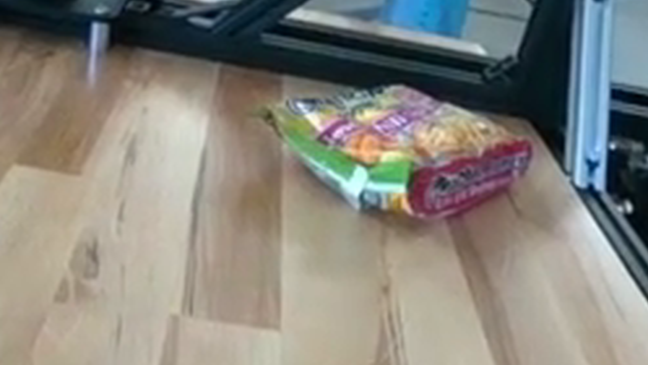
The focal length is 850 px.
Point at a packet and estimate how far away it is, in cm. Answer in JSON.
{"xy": [412, 157], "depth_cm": 41.5}
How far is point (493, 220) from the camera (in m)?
0.457
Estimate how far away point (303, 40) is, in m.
0.599
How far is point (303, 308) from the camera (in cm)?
35.0
